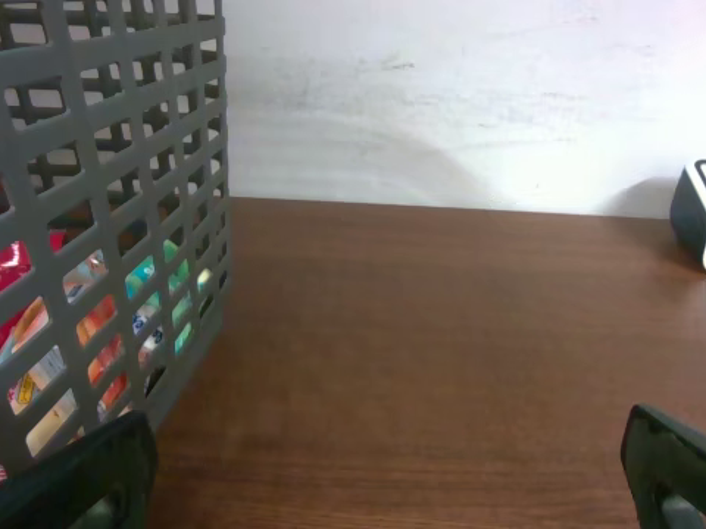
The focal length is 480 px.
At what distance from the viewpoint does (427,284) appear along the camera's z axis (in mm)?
453

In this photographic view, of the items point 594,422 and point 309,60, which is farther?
point 309,60

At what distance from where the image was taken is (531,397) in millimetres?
326

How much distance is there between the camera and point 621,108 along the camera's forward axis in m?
0.53

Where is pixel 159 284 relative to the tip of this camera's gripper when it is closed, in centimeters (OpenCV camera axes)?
(-10.5, -2.4, 15.7)

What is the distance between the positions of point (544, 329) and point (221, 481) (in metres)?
0.27

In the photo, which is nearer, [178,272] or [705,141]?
[178,272]

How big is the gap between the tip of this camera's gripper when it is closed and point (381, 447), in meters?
0.21

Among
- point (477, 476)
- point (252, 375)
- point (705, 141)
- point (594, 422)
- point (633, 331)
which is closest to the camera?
point (477, 476)

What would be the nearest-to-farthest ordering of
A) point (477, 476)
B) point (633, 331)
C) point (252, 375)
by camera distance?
point (477, 476) < point (252, 375) < point (633, 331)

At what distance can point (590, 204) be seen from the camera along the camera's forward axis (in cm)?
59.8

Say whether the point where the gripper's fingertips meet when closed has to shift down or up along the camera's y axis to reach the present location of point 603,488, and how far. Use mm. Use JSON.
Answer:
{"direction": "down", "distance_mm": 96}

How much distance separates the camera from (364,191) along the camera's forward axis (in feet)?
2.10

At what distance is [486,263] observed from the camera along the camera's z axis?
0.48 meters

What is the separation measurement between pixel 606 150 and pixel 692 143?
3.90 inches

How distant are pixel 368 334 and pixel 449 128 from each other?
0.31 meters

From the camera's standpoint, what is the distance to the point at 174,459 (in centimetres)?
29.3

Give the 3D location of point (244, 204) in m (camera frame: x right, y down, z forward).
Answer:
(-0.136, -0.076, 0.622)

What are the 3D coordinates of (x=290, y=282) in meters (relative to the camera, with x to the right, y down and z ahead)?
(-0.058, 0.017, 0.460)

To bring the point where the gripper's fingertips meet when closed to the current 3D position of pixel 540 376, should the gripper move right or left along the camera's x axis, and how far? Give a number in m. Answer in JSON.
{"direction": "right", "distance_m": 0.132}

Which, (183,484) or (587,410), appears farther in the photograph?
(587,410)

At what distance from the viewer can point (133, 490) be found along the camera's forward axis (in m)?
0.09

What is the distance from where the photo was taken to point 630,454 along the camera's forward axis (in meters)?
0.09

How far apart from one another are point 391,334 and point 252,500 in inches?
6.60

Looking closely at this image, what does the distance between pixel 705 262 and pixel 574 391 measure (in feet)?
0.85

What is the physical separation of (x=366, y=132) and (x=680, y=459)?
1.847ft

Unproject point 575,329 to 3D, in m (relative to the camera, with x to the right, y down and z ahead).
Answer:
(0.188, 0.055, 0.388)
